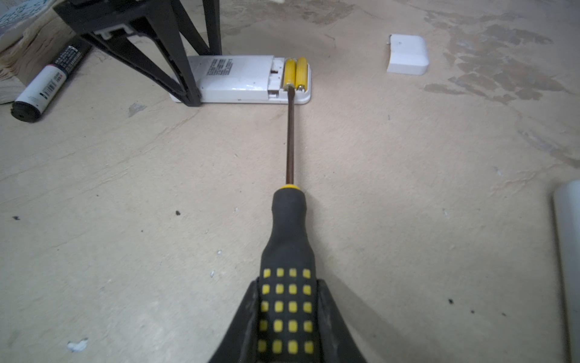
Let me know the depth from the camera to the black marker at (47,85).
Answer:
19.7 centimeters.
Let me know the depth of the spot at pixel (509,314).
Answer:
9.6 centimeters.
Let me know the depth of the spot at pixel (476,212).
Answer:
12.3 centimeters.
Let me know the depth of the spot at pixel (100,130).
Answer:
17.7 centimeters.
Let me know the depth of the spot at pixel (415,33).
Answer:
23.9 centimeters.
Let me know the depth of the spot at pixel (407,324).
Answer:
9.6 centimeters.
